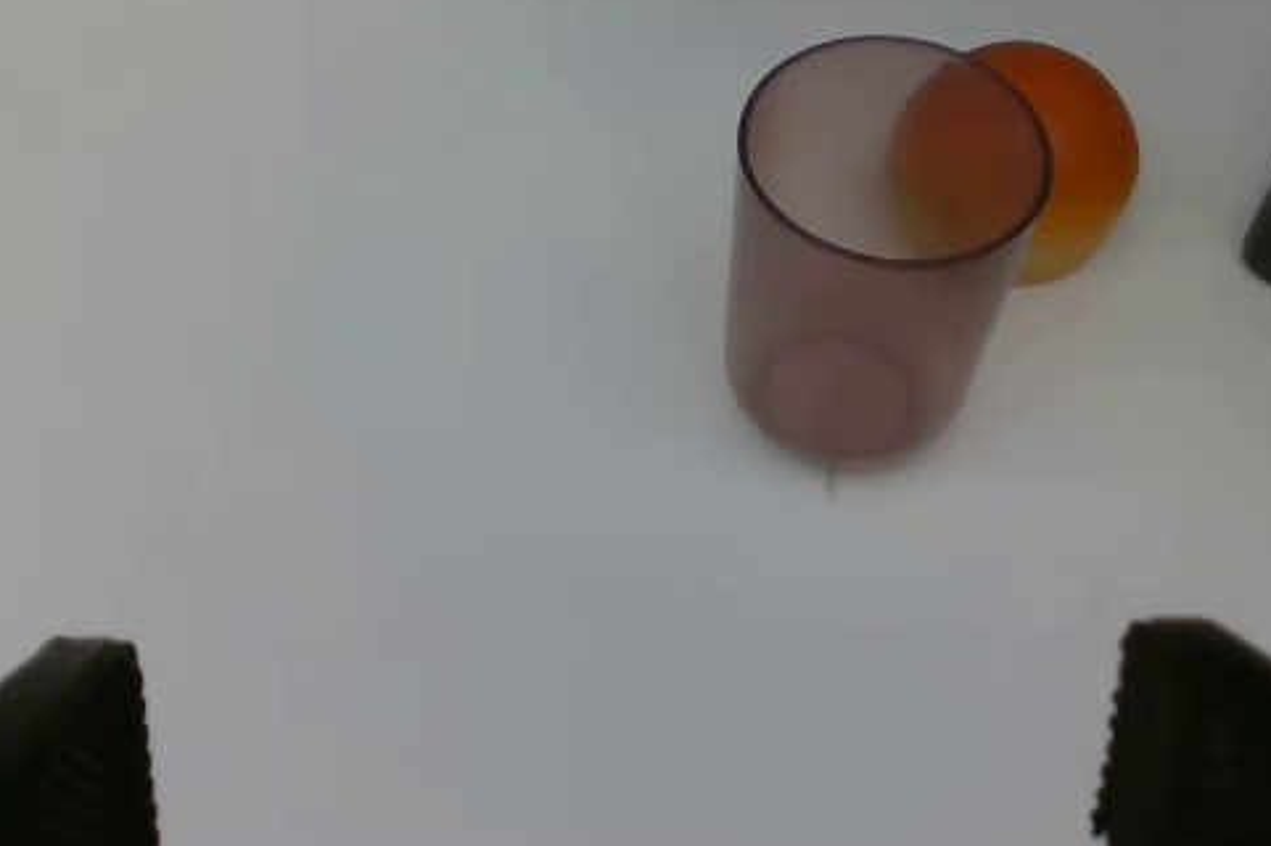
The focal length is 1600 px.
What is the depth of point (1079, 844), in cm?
36.9
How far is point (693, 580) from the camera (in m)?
0.41
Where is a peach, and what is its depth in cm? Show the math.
Location: (1074, 149)
Edges: (1045, 46), (1089, 255)
Span in the image = √((1089 - 1045)² + (255 - 46)²) = 214 px
Physical span ≈ 6.0 cm
Depth = focal length × physical span / span in the image = 1600 × 6.0 / 214 = 44.9 cm
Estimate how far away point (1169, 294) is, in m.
0.46
